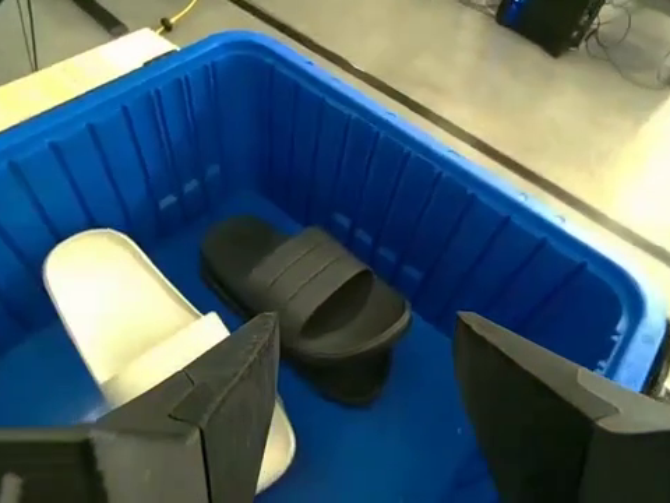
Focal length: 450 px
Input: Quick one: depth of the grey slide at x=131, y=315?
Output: The camera is 34.9 cm from the grey slide at x=131, y=315.
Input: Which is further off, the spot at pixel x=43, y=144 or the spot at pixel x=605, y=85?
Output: The more distant is the spot at pixel x=605, y=85.
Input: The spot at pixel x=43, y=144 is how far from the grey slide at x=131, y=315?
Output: Estimated: 14.2 cm.
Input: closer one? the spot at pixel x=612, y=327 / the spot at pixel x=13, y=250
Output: the spot at pixel x=612, y=327
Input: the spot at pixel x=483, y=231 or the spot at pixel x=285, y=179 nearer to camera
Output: The spot at pixel x=483, y=231 is closest.
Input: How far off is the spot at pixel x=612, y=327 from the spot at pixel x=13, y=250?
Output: About 44.6 cm apart.
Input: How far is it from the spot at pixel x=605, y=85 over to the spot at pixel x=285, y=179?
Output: I'd say 257.5 cm.
